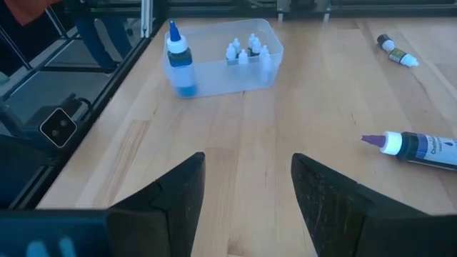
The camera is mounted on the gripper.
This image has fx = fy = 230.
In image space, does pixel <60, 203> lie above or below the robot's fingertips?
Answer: below
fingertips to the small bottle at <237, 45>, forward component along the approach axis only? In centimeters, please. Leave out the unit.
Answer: 34.5
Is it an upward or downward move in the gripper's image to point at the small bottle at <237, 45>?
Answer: up
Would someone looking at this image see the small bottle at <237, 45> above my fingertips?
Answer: yes
